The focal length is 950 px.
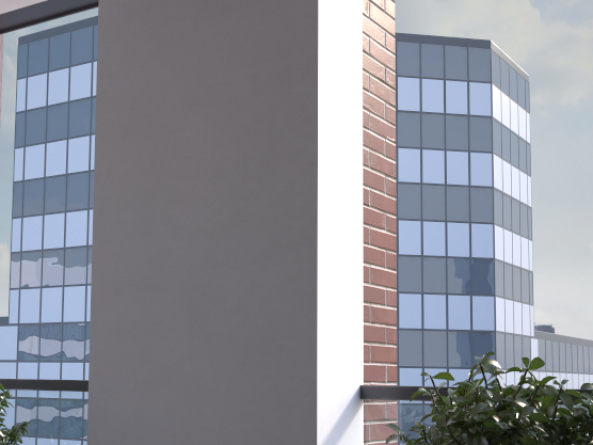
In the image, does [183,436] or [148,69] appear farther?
[148,69]

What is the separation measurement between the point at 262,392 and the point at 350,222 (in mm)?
684

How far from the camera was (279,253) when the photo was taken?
325 centimetres

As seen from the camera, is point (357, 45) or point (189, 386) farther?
point (357, 45)

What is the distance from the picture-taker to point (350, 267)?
3.39 meters

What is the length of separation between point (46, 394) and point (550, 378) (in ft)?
7.99

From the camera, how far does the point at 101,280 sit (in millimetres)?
3624

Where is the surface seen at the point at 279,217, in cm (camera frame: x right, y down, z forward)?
(-6, -2, 327)

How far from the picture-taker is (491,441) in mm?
2386

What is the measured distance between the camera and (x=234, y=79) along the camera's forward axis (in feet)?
11.3

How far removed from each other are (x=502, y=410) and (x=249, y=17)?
1.68m

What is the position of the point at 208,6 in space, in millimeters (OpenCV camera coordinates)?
(-329, -798, 3553)

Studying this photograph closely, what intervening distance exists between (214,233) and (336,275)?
0.47 metres

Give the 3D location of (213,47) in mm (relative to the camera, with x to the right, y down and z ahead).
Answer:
(-306, -642, 3515)

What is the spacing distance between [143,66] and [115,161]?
1.25 feet

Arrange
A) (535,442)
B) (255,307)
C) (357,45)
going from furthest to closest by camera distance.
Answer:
(357,45) > (255,307) > (535,442)

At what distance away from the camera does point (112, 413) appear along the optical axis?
3505mm

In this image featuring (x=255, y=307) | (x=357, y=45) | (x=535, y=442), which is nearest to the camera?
(x=535, y=442)

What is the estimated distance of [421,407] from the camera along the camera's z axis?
3.28 m

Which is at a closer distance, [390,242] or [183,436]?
[183,436]

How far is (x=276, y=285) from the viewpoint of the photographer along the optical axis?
324 centimetres

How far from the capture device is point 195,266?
341 cm

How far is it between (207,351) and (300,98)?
3.09 feet
